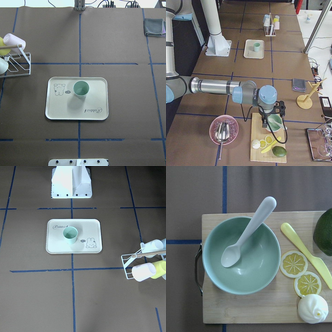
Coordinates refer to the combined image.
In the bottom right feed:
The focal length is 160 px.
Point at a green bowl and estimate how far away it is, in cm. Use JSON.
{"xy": [246, 269], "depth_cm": 32.3}
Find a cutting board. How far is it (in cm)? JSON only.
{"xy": [236, 314], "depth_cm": 34.4}
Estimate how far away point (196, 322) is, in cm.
36.2
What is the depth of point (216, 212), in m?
0.37
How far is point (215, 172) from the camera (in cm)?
37.0
